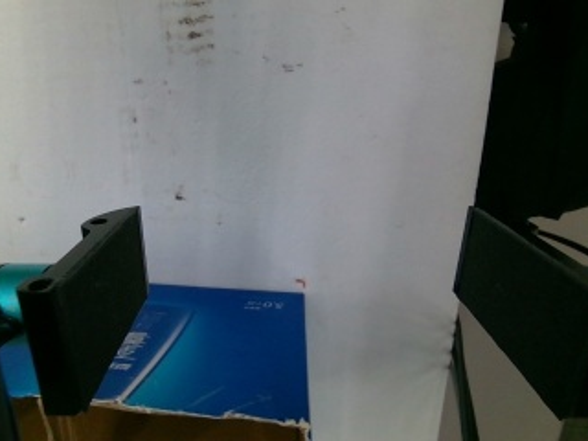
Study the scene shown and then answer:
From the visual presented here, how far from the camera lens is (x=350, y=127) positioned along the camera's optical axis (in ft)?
1.112

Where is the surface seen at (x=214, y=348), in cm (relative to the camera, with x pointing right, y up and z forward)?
(-5.7, -9.0, 27.9)

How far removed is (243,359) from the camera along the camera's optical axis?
26.8 centimetres

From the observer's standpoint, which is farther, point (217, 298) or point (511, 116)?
point (511, 116)

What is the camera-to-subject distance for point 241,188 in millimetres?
351

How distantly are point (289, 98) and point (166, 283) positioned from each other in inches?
8.10

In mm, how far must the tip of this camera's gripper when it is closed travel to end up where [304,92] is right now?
245

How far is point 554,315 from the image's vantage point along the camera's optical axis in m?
0.079

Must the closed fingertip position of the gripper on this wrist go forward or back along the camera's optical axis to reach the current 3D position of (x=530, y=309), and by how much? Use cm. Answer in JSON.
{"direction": "back", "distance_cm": 2.9}

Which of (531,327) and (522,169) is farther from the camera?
(522,169)

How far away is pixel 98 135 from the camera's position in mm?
338

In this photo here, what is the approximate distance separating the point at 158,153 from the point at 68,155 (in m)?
0.083

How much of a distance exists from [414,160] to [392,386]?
22.5 cm

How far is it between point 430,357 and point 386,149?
8.16 inches

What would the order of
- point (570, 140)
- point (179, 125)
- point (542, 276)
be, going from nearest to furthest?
point (542, 276), point (179, 125), point (570, 140)

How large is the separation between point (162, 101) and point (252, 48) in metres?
0.088

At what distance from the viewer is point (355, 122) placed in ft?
1.109

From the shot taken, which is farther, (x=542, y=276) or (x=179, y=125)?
(x=179, y=125)

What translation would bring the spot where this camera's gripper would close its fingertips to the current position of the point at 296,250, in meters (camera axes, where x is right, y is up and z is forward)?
(0.000, -0.020, 0.253)

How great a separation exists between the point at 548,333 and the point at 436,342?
13.29 inches

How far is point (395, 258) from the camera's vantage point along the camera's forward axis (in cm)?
36.9

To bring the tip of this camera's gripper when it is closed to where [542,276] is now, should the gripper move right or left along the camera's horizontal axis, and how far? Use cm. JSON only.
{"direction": "right", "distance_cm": 4.7}

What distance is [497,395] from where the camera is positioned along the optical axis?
3.795 ft

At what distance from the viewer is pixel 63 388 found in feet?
0.224

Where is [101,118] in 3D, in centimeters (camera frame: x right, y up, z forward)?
(-16.7, 8.9, 33.5)

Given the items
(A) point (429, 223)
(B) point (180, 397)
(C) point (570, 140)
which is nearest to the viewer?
(B) point (180, 397)

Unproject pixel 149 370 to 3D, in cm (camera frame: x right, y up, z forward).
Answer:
(-9.3, -9.7, 25.1)
